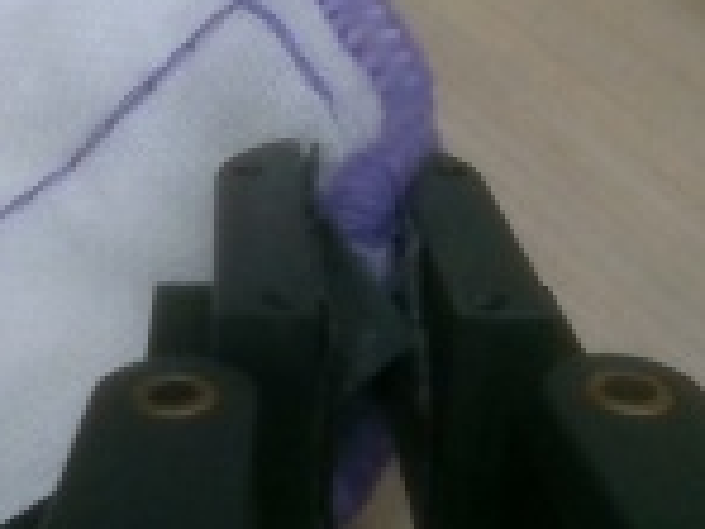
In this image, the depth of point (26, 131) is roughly 106mm.
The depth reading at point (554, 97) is 134mm.
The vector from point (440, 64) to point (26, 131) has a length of 56mm.
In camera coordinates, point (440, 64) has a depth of 135mm.
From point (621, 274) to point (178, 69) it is 58mm.
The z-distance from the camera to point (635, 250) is 128mm.
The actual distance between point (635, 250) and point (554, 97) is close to 22mm.
